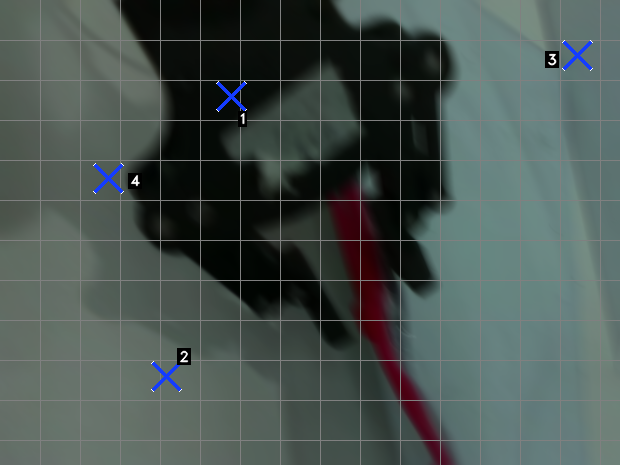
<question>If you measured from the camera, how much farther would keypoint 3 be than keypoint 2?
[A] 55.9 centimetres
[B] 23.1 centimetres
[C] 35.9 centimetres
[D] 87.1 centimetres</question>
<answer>[B] 23.1 centimetres</answer>
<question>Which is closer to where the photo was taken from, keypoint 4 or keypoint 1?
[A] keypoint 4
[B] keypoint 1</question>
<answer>[B] keypoint 1</answer>
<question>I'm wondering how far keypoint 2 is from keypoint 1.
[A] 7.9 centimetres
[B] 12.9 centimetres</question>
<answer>[B] 12.9 centimetres</answer>
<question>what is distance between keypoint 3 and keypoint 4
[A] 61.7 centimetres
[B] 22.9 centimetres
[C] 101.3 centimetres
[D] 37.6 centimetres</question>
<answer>[D] 37.6 centimetres</answer>
